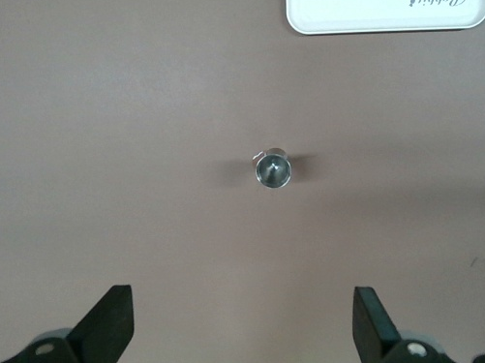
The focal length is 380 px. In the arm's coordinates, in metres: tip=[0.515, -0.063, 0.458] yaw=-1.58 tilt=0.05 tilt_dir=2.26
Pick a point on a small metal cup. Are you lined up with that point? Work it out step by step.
Small metal cup: at (273, 167)
Spot straight below the gripper: (271, 174)
Error right in the image: about 0.004 m
Error up in the image: about 0.010 m
Image right, in the arm's axes = (cos(yaw), sin(yaw)) = (cos(-1.58), sin(-1.58)) = (-0.009, -1.000)
Image up, in the arm's axes = (-sin(yaw), cos(yaw)) = (1.000, -0.009)
Move = error right * image right + error up * image up = 0.004 * (-0.009, -1.000) + 0.010 * (1.000, -0.009) = (0.010, -0.004) m
New position = tip + move = (0.515, -0.063) + (0.010, -0.004) = (0.525, -0.067) m
Distance to move = sqrt(0.010^2 + (-0.004)^2) = 0.011 m
Lined up (within 0.02 m)? 0.011 < 0.02, so yes
